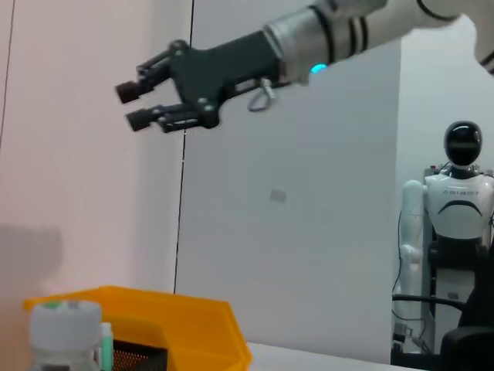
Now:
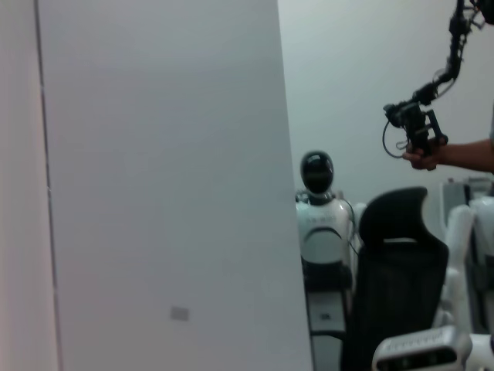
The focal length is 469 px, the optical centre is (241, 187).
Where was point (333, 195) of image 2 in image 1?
[481, 172]
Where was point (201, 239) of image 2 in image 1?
[304, 134]
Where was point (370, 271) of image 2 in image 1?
out of view
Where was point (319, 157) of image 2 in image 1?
[467, 127]
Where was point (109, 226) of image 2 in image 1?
[230, 116]
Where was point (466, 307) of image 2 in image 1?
out of view
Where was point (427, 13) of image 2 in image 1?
out of view
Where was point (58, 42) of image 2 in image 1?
out of view
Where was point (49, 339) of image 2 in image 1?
[175, 201]
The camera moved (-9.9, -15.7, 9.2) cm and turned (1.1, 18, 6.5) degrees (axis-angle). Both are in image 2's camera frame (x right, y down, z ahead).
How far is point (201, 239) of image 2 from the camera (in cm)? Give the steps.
Same point in image 1: (304, 134)
Lens distortion: small
With the camera's turn undone = (304, 134) rotated by (-1.1, -18, -6.5) degrees = (150, 144)
Parallax in y = 144 − 239 = -95 px
Pixels from centre = 144 − 187 = -43 px
Depth = (focal length × move down − pixels from centre × move ahead) / parallax = (469 × (-15.7) − (-43) × 9.2) / (-95) = (-7363.3 − (-395.6)) / (-95) = -6967.7 / (-95) = 73.3 cm
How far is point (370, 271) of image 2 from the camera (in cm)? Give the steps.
Same point in image 1: out of view, so can't triangulate
Estimated depth ≈ 186.4 cm
